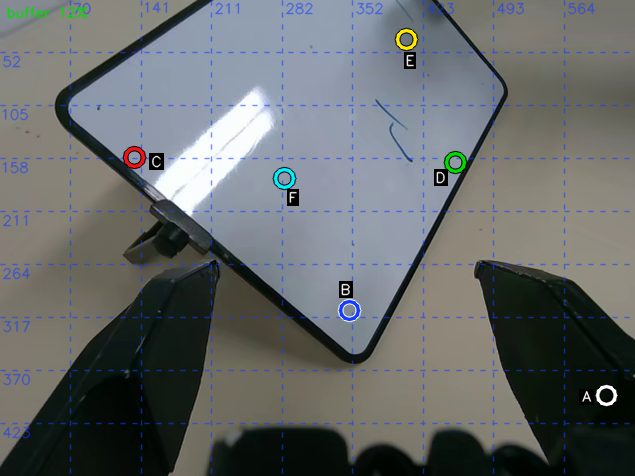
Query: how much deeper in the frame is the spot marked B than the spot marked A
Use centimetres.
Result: Looks like 12.3cm.
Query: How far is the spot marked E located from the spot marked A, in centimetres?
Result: It comes to 24.6cm.
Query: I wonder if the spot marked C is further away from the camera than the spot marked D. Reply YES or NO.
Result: NO.
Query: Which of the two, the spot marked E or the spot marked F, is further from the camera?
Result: Probably the spot marked E.
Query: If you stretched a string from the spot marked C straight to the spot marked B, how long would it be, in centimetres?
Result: About 11.4cm, straight-line.
